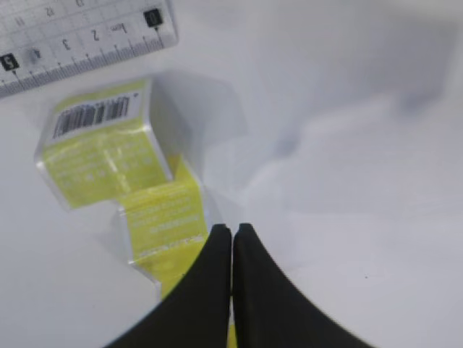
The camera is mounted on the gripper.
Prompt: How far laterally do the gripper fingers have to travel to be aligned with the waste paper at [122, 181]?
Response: 3.3 cm left

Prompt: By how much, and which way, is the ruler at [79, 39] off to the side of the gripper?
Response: 4.9 cm left

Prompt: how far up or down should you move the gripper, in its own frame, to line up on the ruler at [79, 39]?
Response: 6.1 cm up

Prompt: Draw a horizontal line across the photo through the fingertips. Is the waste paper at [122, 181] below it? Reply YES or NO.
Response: NO

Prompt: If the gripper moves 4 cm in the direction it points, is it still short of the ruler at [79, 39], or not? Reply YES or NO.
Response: NO

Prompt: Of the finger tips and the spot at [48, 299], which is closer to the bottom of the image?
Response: the spot at [48, 299]

